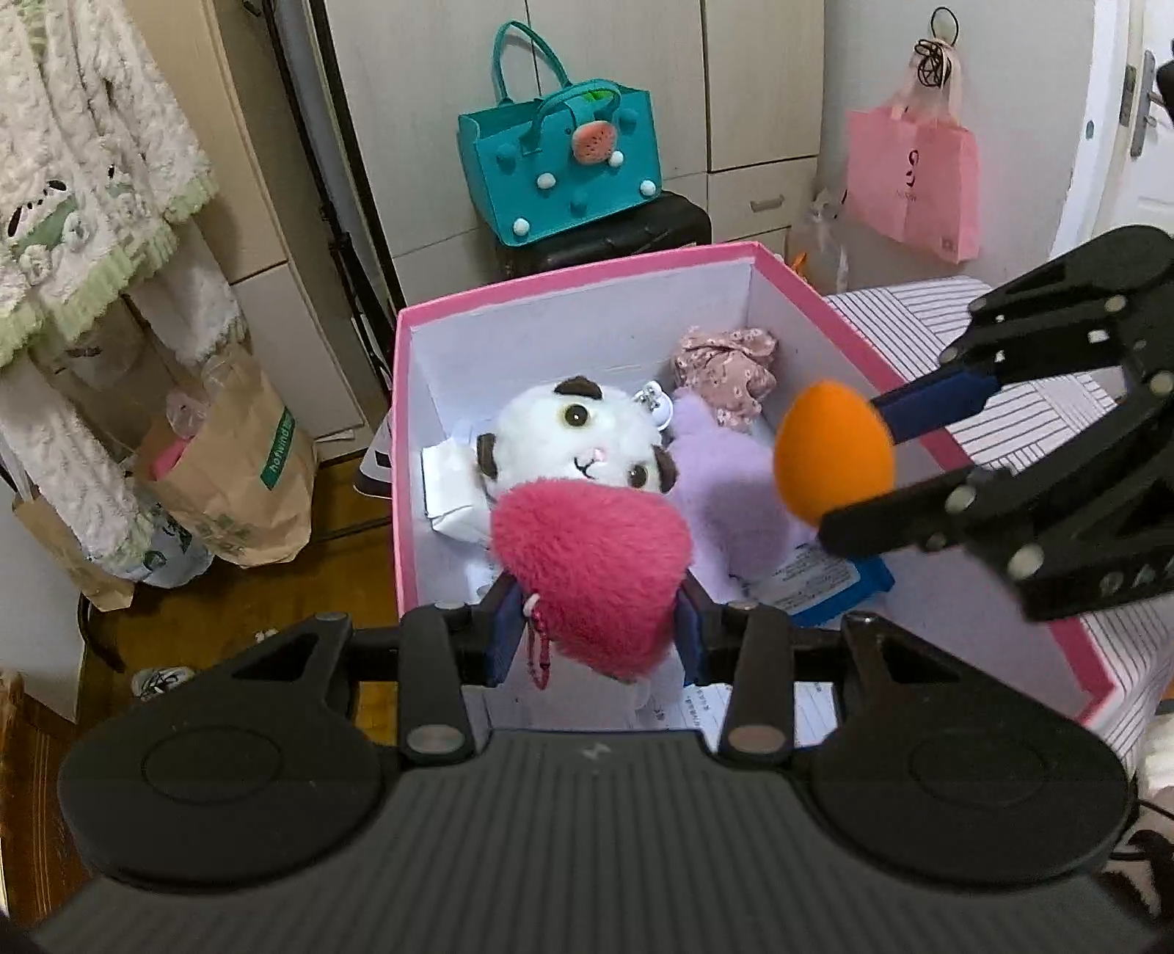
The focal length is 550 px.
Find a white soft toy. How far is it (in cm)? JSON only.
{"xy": [577, 428], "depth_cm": 20.2}
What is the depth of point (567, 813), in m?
0.046
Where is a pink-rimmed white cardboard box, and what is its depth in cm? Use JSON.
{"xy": [609, 323], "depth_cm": 30.0}
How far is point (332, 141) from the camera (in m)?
0.868
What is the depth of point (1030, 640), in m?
0.140
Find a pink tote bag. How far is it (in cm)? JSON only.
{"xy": [910, 153], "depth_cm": 80.5}
